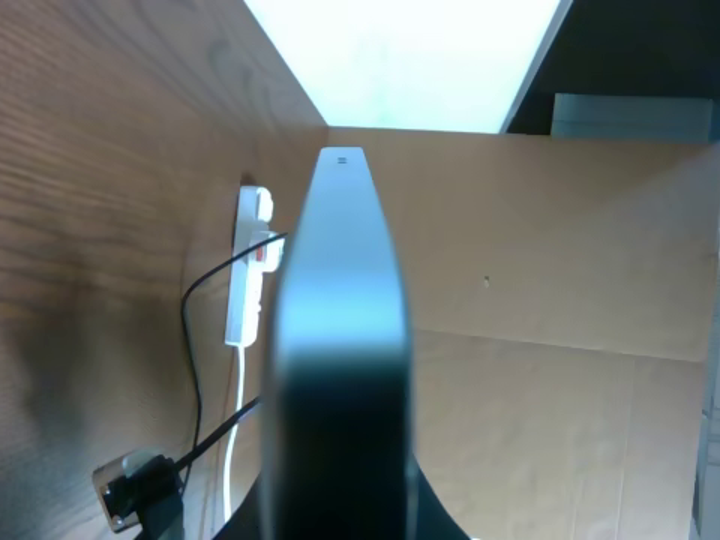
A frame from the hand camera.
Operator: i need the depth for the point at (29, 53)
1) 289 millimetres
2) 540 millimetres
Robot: 1) 289 millimetres
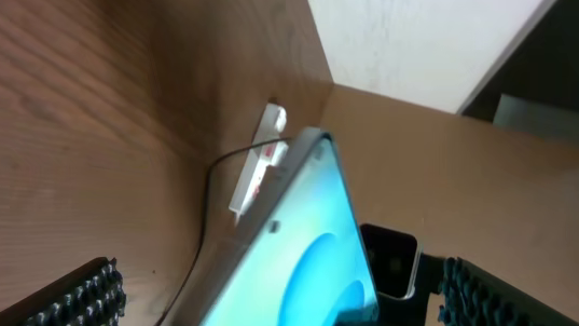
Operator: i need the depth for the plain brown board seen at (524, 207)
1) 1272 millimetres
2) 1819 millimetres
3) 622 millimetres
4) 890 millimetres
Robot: 4) 890 millimetres
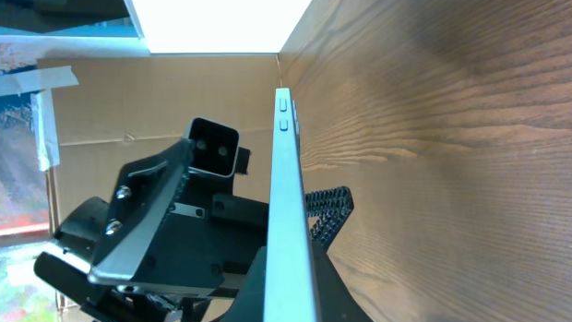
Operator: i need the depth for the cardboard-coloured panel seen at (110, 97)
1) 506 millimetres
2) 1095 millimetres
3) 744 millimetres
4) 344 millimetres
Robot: 3) 744 millimetres
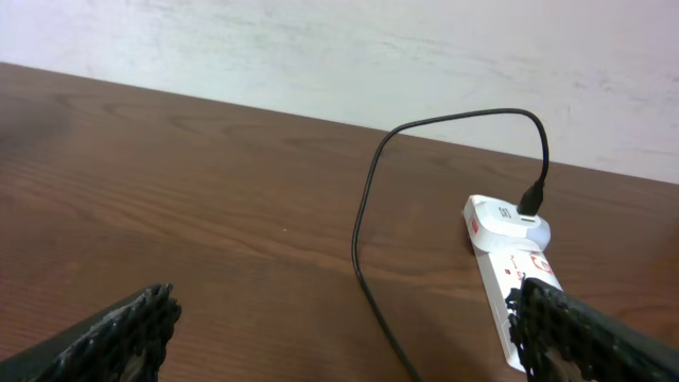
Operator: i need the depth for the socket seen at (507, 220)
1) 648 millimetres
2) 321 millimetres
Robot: 2) 321 millimetres
